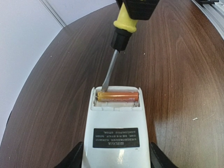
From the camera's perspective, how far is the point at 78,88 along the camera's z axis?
228 mm

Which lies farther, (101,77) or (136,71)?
(101,77)

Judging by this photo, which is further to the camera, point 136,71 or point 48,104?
point 48,104

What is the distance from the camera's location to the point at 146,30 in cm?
23.7

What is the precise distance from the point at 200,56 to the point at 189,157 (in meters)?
0.142

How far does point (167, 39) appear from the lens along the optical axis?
193 millimetres

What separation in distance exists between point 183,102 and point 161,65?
0.222 feet

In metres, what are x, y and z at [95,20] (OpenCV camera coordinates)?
(-0.083, -0.281, 0.433)

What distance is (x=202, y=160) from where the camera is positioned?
81mm

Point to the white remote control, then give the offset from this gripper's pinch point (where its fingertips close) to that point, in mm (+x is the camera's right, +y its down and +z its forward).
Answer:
(117,129), offset (1, -19, -1)

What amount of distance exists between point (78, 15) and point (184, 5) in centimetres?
62.1

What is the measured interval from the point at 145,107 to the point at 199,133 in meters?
0.075

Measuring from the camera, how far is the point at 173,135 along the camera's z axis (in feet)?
0.367

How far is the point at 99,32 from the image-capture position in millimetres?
332

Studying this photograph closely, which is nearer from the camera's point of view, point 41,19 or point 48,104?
point 48,104

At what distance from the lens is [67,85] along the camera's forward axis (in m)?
0.252

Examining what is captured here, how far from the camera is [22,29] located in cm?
44.4

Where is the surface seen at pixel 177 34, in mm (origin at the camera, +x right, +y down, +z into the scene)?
(120, -101, 188)
